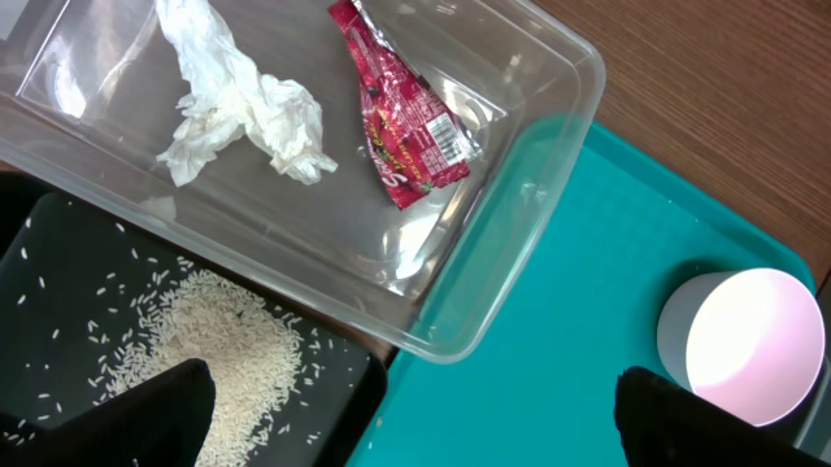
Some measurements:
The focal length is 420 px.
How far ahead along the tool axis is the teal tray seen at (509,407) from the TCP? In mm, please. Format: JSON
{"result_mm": 170}
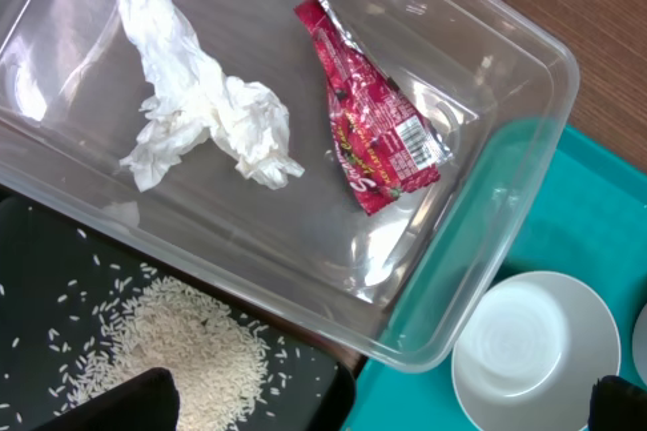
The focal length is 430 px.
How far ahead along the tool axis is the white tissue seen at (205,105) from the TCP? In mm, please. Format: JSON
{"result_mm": 176}
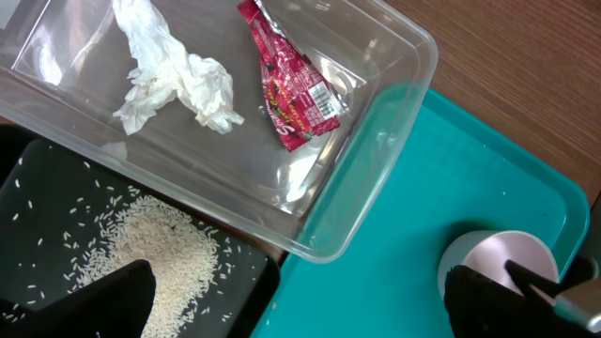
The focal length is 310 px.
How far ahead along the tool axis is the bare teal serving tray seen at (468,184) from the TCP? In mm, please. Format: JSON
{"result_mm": 235}
